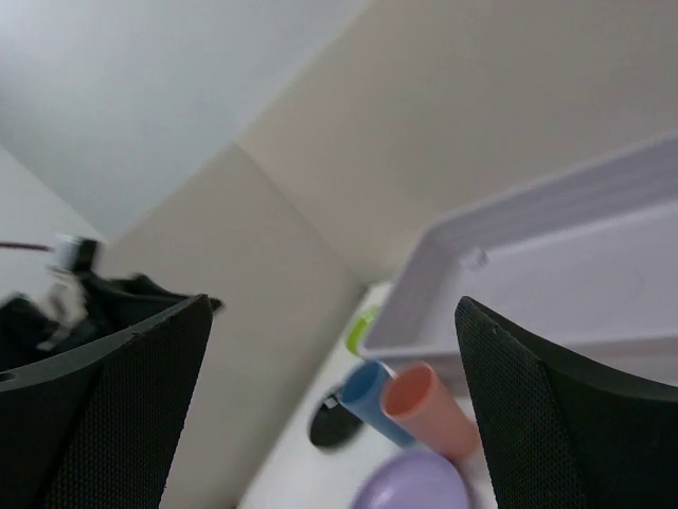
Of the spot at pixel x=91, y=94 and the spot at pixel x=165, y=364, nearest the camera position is the spot at pixel x=165, y=364.
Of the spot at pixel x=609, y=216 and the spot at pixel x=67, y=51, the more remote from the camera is the spot at pixel x=67, y=51.
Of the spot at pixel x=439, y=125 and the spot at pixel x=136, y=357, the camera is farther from the spot at pixel x=439, y=125.
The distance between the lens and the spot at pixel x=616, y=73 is 60.1 cm.
